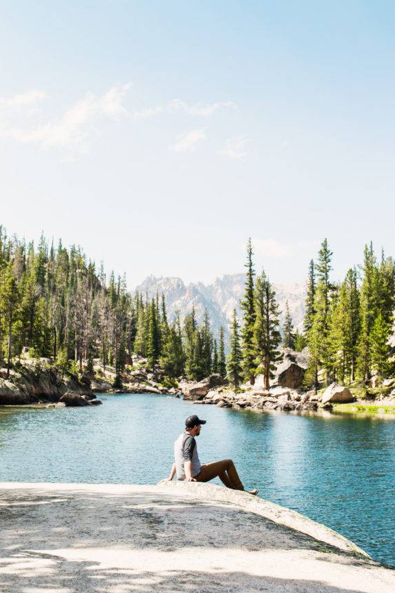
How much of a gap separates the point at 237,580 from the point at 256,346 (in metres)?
71.9

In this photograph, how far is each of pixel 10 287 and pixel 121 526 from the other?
64250mm

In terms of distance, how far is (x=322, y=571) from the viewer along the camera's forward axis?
5890mm

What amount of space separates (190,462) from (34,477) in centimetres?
1306

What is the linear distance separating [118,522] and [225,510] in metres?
1.96

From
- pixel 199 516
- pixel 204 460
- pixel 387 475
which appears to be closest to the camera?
pixel 199 516

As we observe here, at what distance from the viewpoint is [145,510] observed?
8.35 m

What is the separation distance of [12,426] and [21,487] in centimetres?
2996

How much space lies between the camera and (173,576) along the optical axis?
5368 mm

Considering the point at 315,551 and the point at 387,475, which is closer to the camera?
the point at 315,551

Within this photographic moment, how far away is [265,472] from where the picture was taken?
24600 millimetres

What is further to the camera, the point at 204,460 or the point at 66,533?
the point at 204,460

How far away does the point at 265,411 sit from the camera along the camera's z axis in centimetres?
6145

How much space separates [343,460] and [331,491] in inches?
299

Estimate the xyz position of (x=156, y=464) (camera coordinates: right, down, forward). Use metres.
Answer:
(-2.09, 8.52, 26.19)

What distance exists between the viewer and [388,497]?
63.4 feet

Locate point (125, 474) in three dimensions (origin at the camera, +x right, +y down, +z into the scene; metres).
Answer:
(-3.28, 8.12, 23.57)

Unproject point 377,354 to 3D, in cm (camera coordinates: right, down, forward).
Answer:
(2443, 784, 6867)

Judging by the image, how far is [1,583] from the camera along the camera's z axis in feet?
16.6

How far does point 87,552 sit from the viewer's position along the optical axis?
6128 millimetres

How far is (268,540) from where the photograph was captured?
7183 millimetres

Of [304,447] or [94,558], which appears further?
[304,447]

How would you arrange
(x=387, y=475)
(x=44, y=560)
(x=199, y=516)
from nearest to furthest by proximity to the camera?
(x=44, y=560) < (x=199, y=516) < (x=387, y=475)
